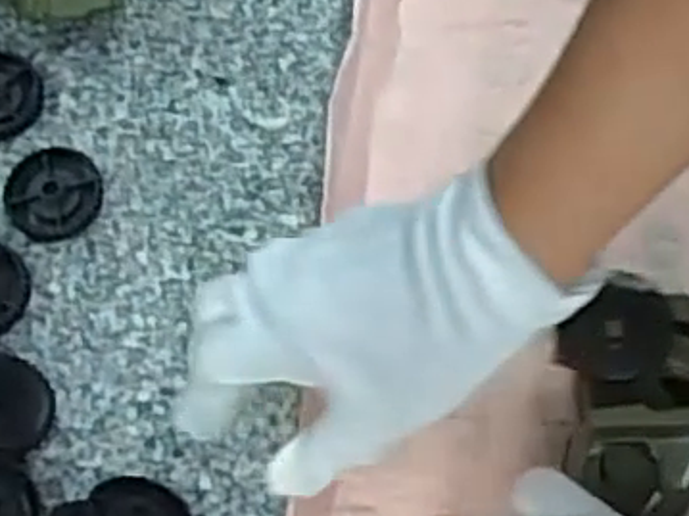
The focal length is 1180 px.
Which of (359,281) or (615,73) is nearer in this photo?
(615,73)

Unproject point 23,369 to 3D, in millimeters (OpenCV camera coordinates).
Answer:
(-140, 49, 518)

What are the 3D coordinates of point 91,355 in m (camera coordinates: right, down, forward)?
(-0.114, 0.044, 0.535)

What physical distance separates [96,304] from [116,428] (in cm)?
6.0

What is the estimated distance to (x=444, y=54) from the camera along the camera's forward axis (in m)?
0.576

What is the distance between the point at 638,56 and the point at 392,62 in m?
0.238

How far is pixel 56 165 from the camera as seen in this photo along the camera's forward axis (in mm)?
556

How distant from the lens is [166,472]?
1.686 feet

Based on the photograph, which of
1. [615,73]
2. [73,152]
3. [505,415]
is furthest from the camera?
[73,152]

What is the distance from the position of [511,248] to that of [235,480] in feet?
0.621

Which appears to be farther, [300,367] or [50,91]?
[50,91]

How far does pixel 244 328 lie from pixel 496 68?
0.708ft

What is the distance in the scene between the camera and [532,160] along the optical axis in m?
0.377

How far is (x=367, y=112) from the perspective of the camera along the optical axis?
0.575 m

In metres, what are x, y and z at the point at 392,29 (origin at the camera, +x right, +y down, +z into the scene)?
(0.024, -0.112, 0.580)

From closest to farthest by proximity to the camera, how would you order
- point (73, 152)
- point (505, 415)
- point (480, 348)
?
point (480, 348)
point (505, 415)
point (73, 152)

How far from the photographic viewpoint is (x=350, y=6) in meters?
0.596

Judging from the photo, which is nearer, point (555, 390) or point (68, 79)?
point (555, 390)

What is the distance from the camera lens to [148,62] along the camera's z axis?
23.13 inches

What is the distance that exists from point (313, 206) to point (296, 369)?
5.92 inches

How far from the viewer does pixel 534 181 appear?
37.8cm

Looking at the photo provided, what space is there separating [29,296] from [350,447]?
0.194 m

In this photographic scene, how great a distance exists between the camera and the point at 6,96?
1.886ft
